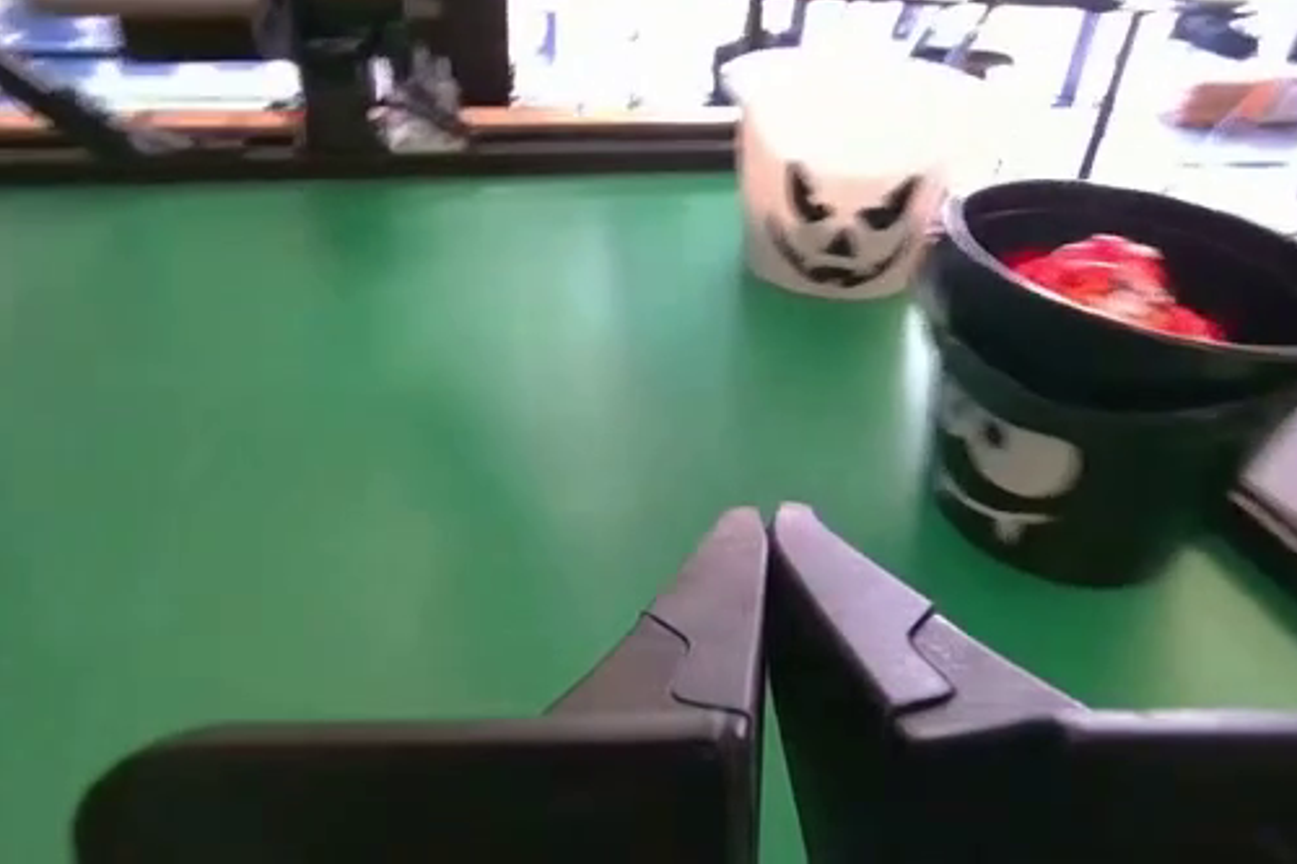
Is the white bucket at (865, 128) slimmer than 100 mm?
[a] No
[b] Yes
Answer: [a] No
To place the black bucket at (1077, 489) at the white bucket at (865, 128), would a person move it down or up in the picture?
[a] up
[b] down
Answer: [a] up
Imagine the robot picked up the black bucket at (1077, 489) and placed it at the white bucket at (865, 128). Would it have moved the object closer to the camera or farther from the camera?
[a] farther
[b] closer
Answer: [a] farther
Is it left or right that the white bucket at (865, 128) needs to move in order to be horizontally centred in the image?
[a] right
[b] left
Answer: [b] left
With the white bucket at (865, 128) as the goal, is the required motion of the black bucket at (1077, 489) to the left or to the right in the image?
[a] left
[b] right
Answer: [a] left
